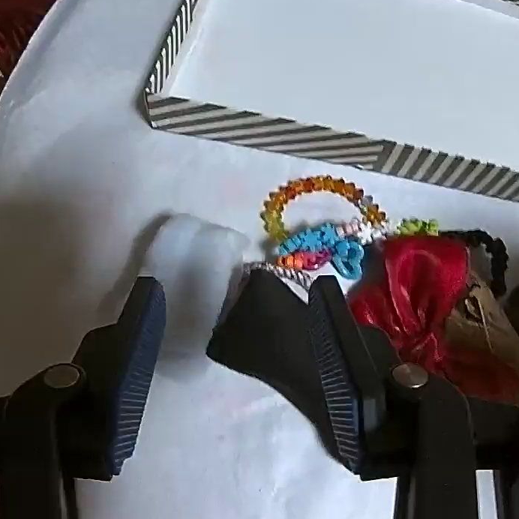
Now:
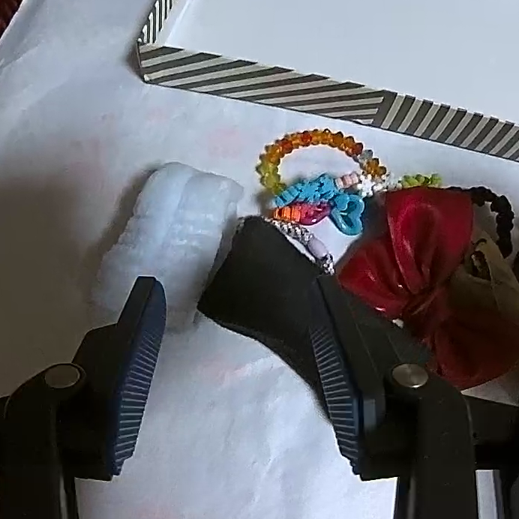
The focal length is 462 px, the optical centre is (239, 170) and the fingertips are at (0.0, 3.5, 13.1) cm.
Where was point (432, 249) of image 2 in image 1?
[428, 294]
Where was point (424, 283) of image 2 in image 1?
[420, 326]
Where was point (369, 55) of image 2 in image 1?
[370, 99]
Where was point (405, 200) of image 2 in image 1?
[403, 247]
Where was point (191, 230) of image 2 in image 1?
[199, 280]
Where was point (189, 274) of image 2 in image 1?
[198, 321]
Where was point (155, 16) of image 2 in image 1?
[162, 65]
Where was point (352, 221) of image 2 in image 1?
[352, 267]
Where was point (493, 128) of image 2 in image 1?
[489, 172]
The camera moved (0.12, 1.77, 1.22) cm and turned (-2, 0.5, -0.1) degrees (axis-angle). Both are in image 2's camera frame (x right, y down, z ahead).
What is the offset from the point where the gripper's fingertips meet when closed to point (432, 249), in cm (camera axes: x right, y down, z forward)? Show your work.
Match in image 1: (428, 294)
Lens distortion: too large to triangulate
Estimated depth ≈ 21.1 cm
Right of the camera ≈ 9.5 cm
Down from the camera ≈ 3.9 cm
From the fingertips = (right, down, depth) - fingertips = (9.5, 3.9, 21.1) - (0.0, 3.5, 13.1) = (9.5, 0.4, 8.0) cm
Would closing now pinch that exact spot? no
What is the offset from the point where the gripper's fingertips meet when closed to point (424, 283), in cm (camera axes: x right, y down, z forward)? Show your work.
Match in image 1: (420, 326)
Lens distortion: too large to triangulate
Estimated depth ≈ 21.0 cm
Right of the camera ≈ 9.2 cm
Down from the camera ≈ 5.6 cm
From the fingertips = (right, down, depth) - fingertips = (9.2, 5.6, 21.0) - (0.0, 3.5, 13.1) = (9.2, 2.1, 7.9) cm
Would closing now pinch that exact spot? no
